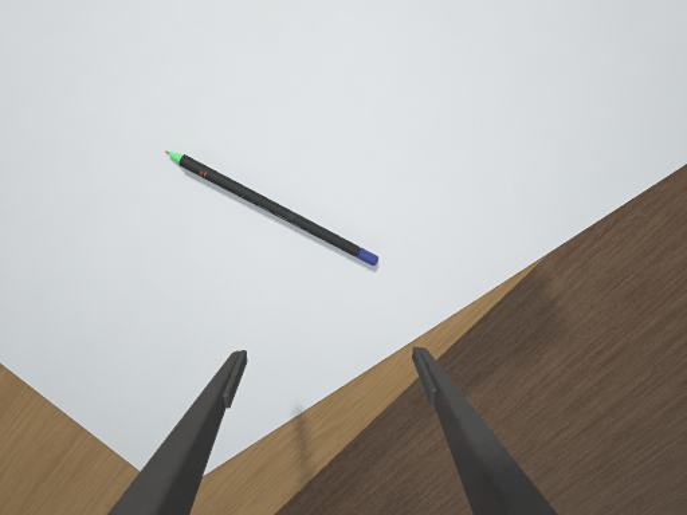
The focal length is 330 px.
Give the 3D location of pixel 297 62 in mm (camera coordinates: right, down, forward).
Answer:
(-26, -108, 184)

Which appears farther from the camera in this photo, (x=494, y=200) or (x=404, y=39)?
(x=494, y=200)

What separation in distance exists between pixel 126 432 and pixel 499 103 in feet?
1.14

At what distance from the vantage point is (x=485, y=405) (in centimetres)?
113.4

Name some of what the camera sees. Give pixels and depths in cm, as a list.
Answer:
- pen [273,207]: 20.0 cm

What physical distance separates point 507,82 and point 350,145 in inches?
3.81

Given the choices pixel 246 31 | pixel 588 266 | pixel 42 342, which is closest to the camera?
pixel 246 31

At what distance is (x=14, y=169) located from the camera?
0.19 m

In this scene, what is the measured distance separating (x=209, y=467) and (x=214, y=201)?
216 millimetres

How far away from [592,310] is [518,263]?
1.06 meters

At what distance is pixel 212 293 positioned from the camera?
0.731ft

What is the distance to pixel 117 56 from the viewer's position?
0.18 m

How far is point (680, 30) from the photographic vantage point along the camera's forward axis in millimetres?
187

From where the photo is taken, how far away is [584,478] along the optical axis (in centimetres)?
125.8

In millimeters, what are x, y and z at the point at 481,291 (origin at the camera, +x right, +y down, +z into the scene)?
(96, 24, 231)

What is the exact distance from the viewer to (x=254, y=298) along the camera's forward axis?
0.23m

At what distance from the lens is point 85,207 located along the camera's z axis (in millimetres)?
202

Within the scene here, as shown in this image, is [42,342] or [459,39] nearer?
[459,39]
